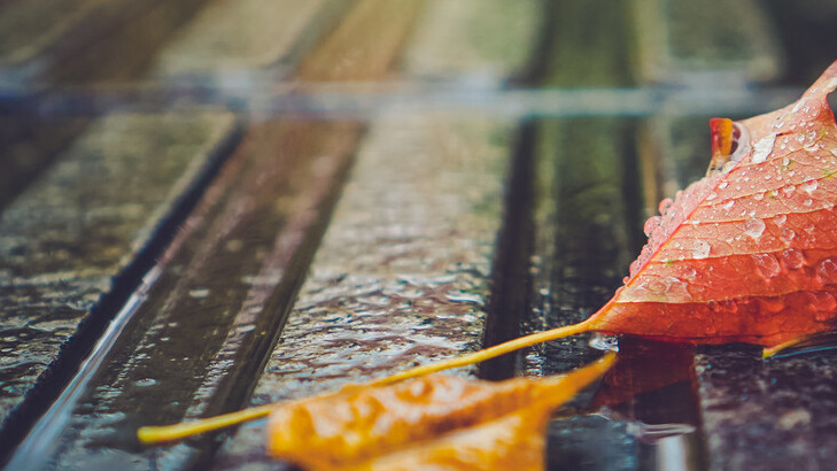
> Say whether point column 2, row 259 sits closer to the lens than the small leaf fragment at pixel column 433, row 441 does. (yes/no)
No
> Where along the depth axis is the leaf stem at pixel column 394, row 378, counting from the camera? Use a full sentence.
From where the picture was taken, the leaf stem at pixel column 394, row 378 is about 12.1 centimetres away.
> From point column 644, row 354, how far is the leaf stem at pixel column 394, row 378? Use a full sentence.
As the crow flies, point column 644, row 354 to the leaf stem at pixel column 394, row 378 is 3.5 centimetres.
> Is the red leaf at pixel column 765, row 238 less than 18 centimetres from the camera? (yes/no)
Yes
